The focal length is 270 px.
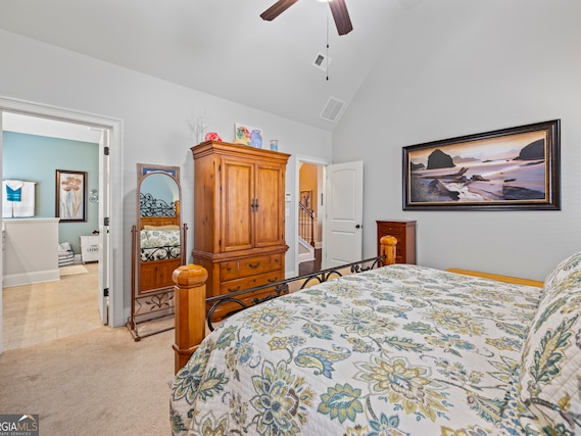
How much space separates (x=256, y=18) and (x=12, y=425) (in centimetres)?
375

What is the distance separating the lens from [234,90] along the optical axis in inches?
141

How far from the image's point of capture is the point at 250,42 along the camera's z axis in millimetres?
3121

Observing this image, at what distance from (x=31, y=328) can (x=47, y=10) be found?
2.91 meters

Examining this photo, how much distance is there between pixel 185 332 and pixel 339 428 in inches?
28.8

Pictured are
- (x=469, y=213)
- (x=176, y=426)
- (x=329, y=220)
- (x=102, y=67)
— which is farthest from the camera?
(x=329, y=220)

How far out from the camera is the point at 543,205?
2.85 metres

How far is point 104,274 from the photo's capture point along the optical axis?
9.87ft

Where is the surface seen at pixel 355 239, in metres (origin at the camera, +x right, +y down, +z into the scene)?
(1.10, 0.36, 4.52)

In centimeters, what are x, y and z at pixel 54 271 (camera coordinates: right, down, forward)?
(-394, 89, 471)

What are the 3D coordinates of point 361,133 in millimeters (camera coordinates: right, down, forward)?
(1207, -1421, 4520)

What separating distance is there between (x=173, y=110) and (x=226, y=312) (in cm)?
239

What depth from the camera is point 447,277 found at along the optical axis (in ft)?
5.71

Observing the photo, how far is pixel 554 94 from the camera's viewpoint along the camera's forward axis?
2.79 m

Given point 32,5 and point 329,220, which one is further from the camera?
point 329,220

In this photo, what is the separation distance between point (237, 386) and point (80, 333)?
2733 millimetres

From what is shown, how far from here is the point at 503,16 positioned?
3.07m

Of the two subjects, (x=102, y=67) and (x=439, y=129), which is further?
(x=439, y=129)

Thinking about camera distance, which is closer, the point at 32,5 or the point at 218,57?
the point at 32,5

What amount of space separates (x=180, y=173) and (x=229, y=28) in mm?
1652

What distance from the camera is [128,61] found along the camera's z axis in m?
2.83

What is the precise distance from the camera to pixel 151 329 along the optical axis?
2.82 m

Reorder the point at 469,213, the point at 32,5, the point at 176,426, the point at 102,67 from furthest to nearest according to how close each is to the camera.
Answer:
the point at 469,213
the point at 102,67
the point at 32,5
the point at 176,426
